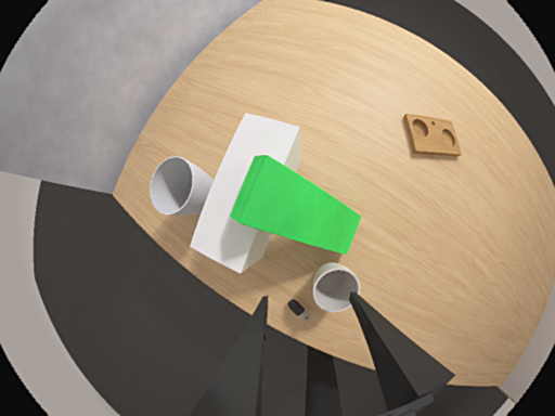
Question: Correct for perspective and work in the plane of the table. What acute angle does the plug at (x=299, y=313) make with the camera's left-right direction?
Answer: Roughly 49°.

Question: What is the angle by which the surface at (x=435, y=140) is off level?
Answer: Roughly 0°.

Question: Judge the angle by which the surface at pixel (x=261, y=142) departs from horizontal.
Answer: Roughly 0°.

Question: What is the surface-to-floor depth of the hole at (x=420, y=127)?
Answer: Roughly 1.0 cm.

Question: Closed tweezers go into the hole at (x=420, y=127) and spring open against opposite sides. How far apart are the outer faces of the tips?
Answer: Roughly 3.1 cm.

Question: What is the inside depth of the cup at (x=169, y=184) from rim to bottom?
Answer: Roughly 8.6 cm.

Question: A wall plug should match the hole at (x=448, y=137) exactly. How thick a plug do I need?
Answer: Roughly 3.1 cm.

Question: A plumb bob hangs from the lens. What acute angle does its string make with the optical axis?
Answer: Roughly 10°.

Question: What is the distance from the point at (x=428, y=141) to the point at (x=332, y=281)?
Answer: Roughly 24.5 cm.

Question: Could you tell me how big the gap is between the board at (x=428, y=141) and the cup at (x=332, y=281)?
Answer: Roughly 18.8 cm.

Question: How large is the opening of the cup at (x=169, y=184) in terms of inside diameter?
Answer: Roughly 5.8 cm.

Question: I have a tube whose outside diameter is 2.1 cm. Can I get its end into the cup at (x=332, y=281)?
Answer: Yes.

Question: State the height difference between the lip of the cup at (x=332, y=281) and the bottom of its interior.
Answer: Roughly 4.9 cm.

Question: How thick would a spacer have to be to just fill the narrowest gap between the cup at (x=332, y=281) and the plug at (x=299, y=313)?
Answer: Roughly 3.1 cm.

